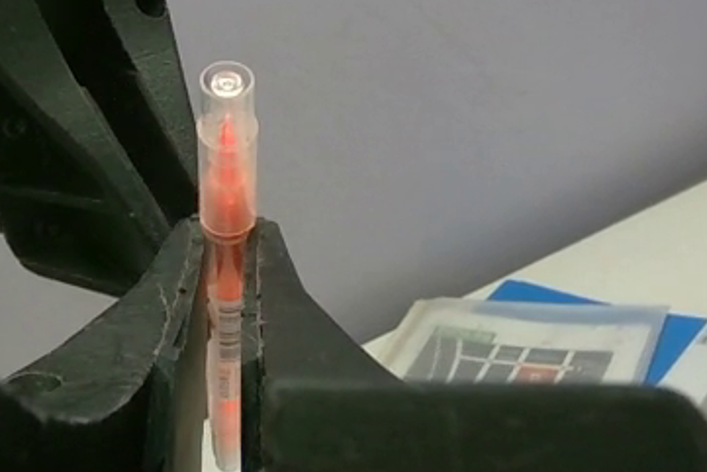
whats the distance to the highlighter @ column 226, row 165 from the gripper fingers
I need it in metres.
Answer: The fingertips are 0.033 m from the highlighter @ column 226, row 165.
